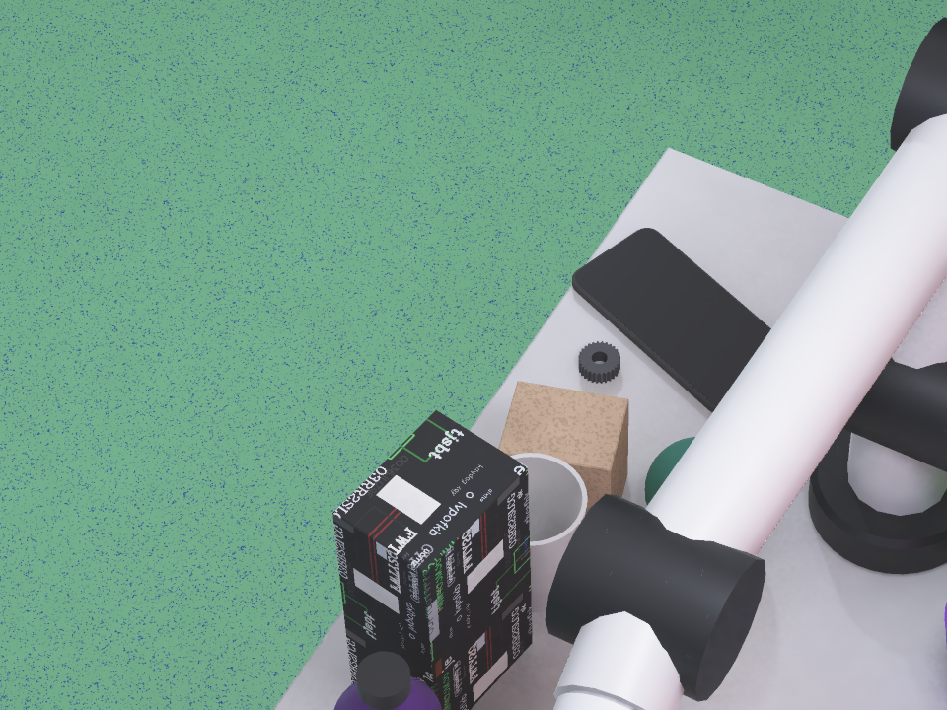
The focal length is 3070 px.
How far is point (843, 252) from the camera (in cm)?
168.8
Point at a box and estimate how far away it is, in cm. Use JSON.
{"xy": [439, 561], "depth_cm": 170.3}
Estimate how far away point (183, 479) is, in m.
2.913
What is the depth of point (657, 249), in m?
2.063
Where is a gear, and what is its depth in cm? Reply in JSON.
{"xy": [599, 370], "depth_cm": 199.9}
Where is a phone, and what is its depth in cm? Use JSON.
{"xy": [673, 313], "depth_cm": 202.9}
